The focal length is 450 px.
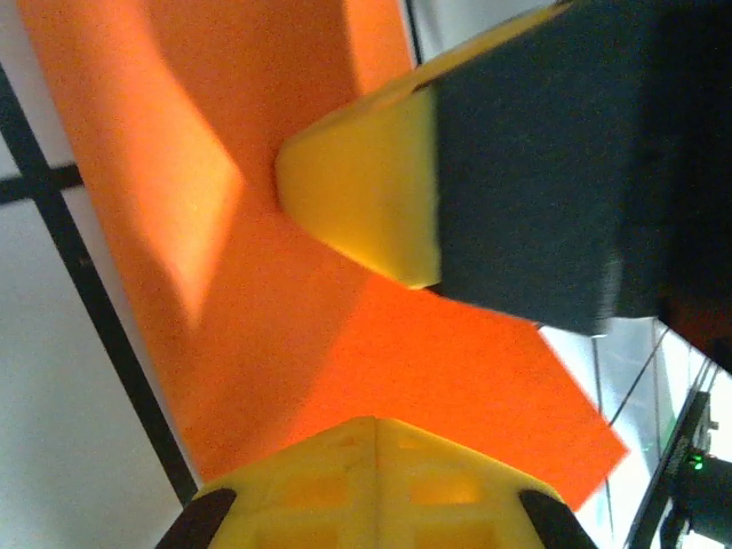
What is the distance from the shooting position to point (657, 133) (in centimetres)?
7.4

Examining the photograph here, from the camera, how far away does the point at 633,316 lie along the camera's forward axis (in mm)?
88

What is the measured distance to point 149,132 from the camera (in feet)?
0.262

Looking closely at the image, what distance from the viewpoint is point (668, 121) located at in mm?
73

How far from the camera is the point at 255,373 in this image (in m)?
0.100

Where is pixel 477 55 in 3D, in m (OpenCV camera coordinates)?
(0.017, -0.033, 0.067)

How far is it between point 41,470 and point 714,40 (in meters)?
0.125

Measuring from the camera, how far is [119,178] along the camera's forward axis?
7.8 centimetres

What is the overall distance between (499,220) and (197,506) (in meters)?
0.061

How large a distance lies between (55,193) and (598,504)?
0.976 ft

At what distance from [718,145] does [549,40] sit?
0.034m

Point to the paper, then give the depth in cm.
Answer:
(230, 229), 9.3 cm

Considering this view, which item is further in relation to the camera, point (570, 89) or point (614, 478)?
point (614, 478)

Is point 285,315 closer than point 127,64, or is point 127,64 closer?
point 127,64

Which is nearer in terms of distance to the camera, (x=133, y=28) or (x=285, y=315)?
(x=133, y=28)

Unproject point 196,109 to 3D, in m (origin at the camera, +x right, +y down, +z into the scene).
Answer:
(-0.032, -0.032, 0.085)

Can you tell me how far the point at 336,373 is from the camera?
0.115 meters

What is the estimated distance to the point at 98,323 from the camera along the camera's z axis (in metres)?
0.077
